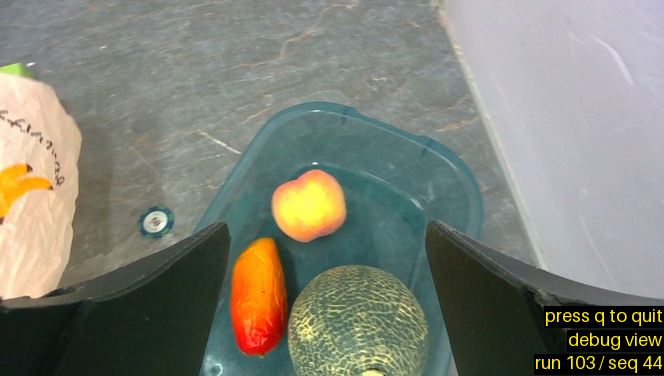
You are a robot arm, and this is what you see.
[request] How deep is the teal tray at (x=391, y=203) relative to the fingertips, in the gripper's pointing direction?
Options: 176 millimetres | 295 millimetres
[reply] 176 millimetres
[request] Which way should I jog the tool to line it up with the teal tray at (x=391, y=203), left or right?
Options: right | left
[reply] right
